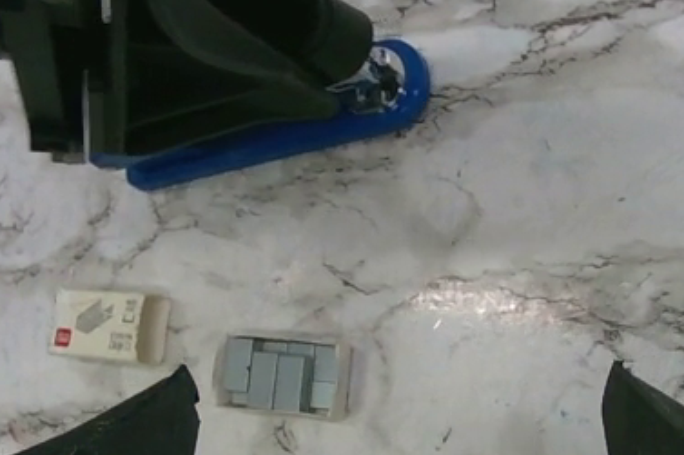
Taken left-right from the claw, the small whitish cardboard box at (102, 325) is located 13.8 cm to the left.
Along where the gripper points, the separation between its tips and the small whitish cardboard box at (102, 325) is 11.6 cm.
